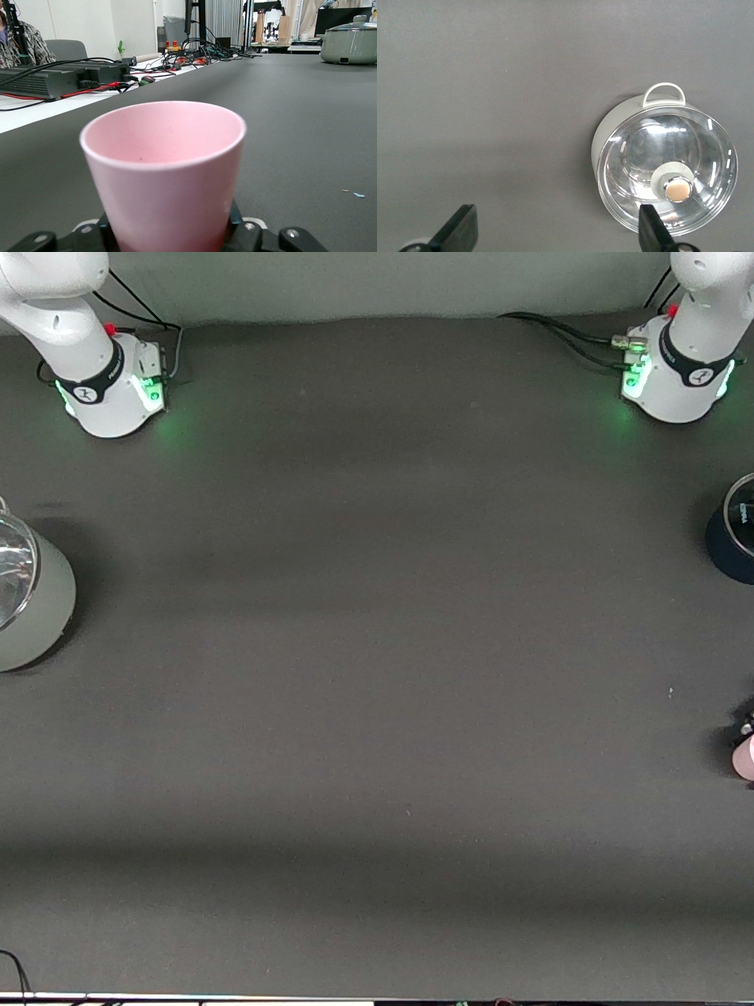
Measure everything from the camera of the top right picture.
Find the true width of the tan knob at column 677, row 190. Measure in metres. Something like 0.043 metres.
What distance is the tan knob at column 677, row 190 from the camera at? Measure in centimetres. 41.8 centimetres or so.
